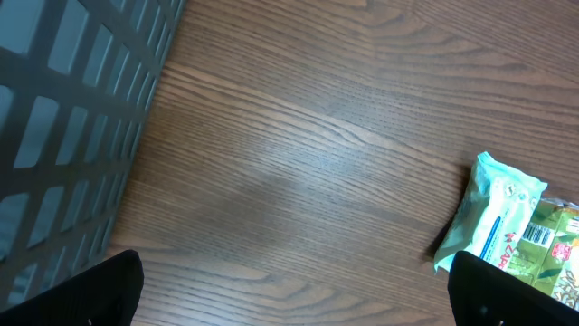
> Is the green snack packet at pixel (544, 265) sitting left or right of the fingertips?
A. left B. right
B.
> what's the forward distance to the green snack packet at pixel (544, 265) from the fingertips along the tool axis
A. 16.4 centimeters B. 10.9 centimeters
A.
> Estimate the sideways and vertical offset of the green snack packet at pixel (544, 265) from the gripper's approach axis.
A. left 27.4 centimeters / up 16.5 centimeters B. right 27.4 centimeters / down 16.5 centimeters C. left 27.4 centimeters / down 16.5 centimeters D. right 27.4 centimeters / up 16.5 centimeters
B.
